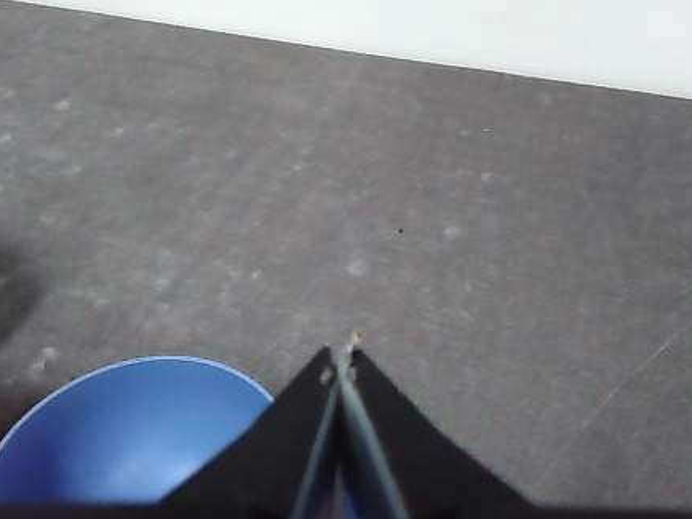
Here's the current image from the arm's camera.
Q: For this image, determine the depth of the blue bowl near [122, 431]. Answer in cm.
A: 40.2 cm
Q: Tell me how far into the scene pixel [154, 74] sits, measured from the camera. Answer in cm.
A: 75.1 cm
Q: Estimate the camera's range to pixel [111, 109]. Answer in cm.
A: 69.8 cm
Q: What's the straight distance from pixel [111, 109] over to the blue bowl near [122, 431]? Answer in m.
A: 0.397 m
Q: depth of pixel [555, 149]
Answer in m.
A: 0.664 m
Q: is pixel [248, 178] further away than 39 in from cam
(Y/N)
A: N
